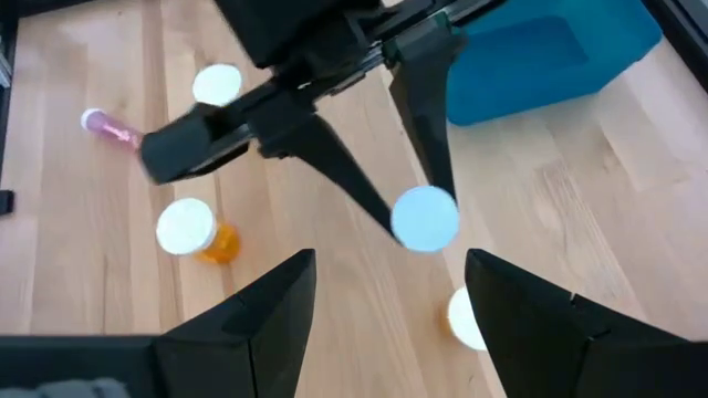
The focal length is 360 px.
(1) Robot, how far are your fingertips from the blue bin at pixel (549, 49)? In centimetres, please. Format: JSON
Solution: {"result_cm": 38.1}
